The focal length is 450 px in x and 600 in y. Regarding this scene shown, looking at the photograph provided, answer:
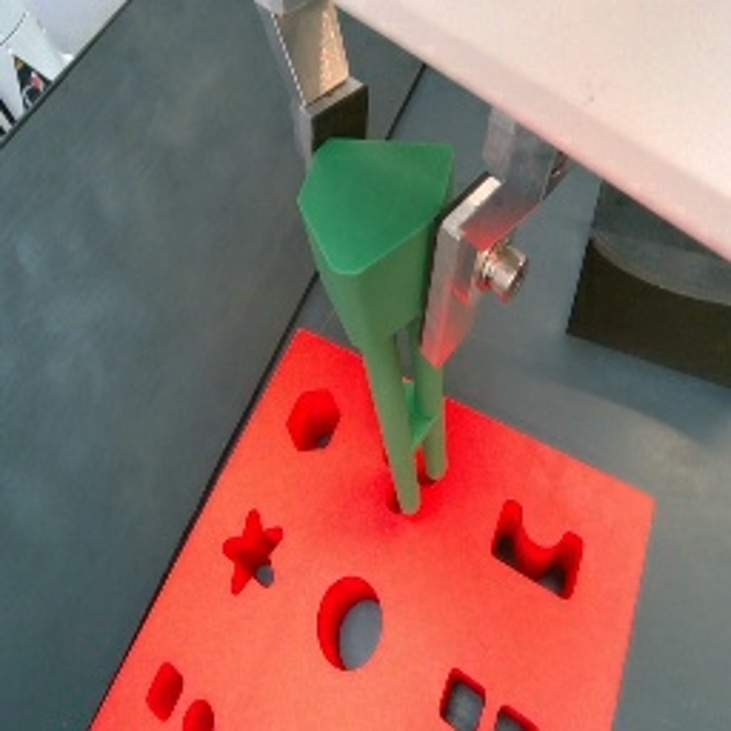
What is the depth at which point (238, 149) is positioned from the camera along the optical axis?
0.369 m

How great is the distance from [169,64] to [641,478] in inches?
15.93

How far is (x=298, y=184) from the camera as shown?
396 millimetres

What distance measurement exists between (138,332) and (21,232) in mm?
83

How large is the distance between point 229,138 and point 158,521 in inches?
9.12

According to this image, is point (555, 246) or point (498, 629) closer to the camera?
point (498, 629)

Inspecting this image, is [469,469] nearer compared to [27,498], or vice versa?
[469,469]

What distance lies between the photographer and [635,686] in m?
0.239

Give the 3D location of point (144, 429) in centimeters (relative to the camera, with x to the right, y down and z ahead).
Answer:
(-15.1, 3.3, 31.6)

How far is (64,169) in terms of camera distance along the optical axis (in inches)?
11.93

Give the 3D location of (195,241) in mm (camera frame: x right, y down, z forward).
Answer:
(-125, -74, 345)

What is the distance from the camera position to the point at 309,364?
30.7 centimetres

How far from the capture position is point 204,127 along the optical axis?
356 millimetres

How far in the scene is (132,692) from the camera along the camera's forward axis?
0.800ft

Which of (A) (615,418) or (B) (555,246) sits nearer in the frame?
(A) (615,418)

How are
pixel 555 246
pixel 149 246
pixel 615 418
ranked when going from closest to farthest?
pixel 615 418 < pixel 149 246 < pixel 555 246

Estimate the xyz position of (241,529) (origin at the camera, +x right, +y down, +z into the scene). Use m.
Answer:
(-0.070, 0.073, 0.269)

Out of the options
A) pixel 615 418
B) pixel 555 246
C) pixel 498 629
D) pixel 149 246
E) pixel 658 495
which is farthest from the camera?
pixel 555 246

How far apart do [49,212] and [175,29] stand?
14.8 cm

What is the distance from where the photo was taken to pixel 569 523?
0.760 ft

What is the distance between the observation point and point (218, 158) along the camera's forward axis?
0.360 meters

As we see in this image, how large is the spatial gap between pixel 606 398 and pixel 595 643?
141 millimetres

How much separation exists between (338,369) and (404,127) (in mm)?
259
